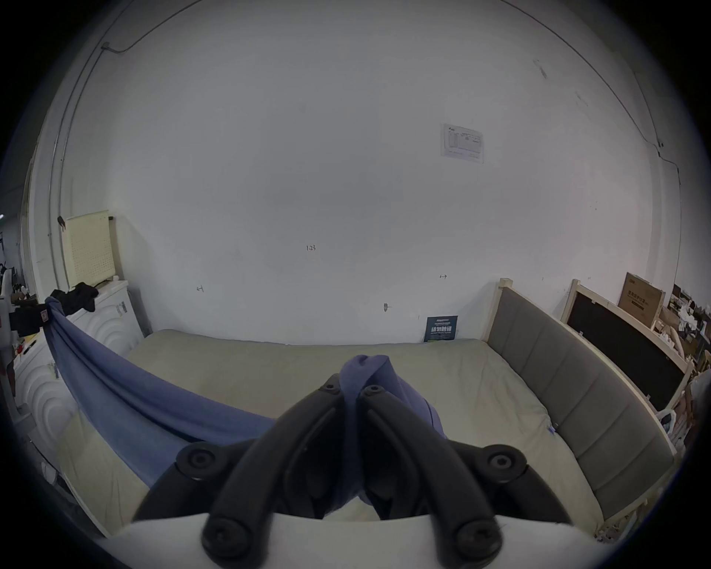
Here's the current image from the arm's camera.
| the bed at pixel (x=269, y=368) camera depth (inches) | 31.3 |
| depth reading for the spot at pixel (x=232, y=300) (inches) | 37.3 |
